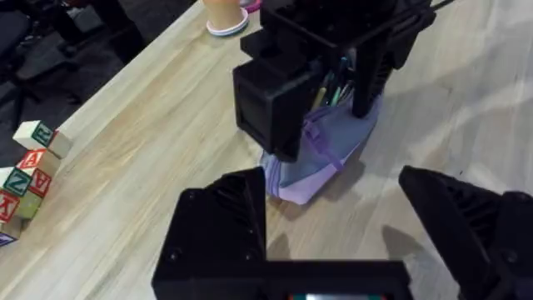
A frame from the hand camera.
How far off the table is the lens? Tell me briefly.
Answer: It's 30.2 centimetres up.
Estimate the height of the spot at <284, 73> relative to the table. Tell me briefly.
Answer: Its height is 17.5 centimetres.
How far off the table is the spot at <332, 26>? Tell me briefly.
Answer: Its height is 18.2 centimetres.
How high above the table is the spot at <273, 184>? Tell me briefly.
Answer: It's 3.4 centimetres up.
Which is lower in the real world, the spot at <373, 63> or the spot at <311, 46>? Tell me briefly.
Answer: It's the spot at <373, 63>.
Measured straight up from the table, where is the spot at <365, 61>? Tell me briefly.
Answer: Its height is 13.6 centimetres.
